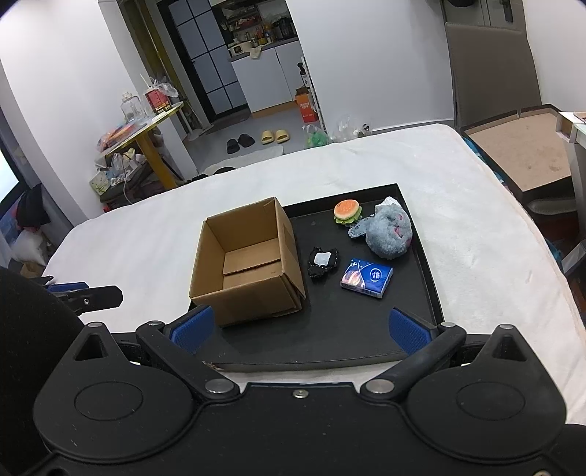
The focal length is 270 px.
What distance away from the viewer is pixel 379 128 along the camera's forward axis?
1651mm

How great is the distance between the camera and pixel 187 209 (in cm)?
80.8

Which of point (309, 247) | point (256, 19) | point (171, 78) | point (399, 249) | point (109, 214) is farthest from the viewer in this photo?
point (171, 78)

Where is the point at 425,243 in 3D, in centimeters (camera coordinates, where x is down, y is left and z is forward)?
(0.2, -21.8, 44.5)

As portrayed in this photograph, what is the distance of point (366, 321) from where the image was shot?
0.384 meters

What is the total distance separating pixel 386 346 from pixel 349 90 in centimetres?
157.5

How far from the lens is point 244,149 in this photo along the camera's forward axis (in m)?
2.181

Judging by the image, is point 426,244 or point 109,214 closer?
point 426,244

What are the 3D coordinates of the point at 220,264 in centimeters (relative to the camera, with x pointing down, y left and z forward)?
(4.5, 16.0, 52.8)

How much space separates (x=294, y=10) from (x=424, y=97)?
0.968 metres

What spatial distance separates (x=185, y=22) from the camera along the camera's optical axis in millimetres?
2247

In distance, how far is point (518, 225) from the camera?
1.276 feet

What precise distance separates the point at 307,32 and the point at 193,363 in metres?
1.698

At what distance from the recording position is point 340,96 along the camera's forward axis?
151.3 centimetres

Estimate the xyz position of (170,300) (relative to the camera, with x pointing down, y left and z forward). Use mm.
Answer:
(126, 285, 542)

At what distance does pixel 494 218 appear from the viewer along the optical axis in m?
0.422

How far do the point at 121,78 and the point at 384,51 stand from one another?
1714 millimetres

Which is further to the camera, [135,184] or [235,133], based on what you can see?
[235,133]

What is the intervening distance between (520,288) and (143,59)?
3.785m

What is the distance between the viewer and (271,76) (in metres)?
2.410

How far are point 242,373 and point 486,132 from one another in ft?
2.785

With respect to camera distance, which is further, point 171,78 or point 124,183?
point 171,78

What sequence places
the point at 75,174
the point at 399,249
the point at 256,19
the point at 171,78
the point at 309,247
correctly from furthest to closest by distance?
the point at 171,78 → the point at 256,19 → the point at 75,174 → the point at 309,247 → the point at 399,249
